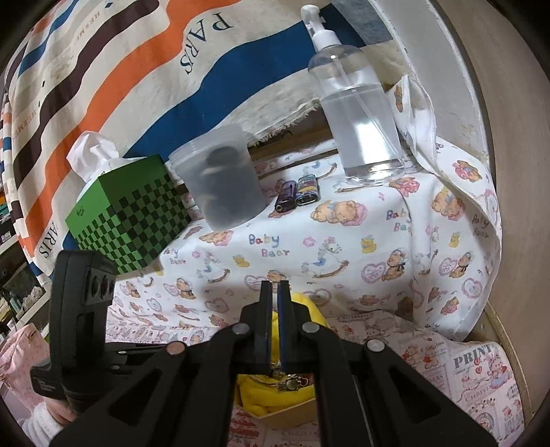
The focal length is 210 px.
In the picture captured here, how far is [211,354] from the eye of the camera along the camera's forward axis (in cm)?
6.2

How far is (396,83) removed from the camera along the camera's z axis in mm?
148

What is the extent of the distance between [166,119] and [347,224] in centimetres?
28.8

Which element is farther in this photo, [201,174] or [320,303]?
[320,303]

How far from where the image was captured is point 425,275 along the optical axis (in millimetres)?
162

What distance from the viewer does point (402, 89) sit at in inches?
5.42

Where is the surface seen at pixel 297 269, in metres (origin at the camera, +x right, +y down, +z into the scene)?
(0.024, 0.038, 0.209)

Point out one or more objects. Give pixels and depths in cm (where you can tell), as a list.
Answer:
- wooden wall (516, 206)
- yellow cloth (309, 306)
- frosted plastic cup (220, 182): 21.0 cm
- metal charm (292, 382): 15.1 cm
- clear pump bottle (358, 113)
- green checkered tissue box (127, 220): 21.8 cm

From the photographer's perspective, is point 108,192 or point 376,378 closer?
point 376,378

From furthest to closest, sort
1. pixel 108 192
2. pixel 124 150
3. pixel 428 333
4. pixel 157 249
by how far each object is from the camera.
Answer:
1. pixel 124 150
2. pixel 157 249
3. pixel 108 192
4. pixel 428 333

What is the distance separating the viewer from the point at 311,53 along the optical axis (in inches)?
7.24

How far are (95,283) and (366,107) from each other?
0.28 metres

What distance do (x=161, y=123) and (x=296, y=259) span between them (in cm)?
27.8

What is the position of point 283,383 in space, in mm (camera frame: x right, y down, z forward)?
(9, 136, 152)

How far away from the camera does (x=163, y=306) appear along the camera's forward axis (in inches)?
11.68

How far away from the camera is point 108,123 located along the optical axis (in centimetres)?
24.6

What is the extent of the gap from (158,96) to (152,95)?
1.2cm

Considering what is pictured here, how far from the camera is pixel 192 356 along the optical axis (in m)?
0.07
